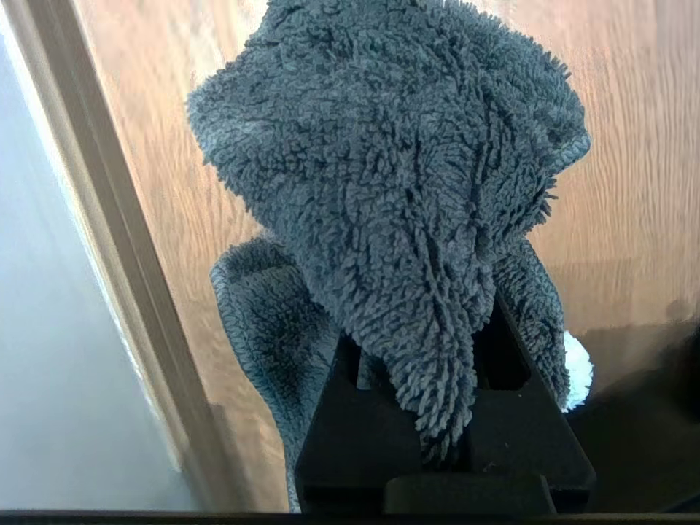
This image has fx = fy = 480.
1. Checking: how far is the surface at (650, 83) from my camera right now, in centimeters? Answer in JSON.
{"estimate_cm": 41.6}
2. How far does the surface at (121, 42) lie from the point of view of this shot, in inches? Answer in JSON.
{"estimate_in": 17.1}
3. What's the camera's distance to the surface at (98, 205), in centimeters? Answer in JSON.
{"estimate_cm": 43.4}
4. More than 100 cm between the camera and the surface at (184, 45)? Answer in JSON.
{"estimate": false}
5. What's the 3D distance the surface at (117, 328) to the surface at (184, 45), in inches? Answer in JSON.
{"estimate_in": 10.6}
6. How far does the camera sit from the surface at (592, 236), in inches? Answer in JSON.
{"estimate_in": 18.8}
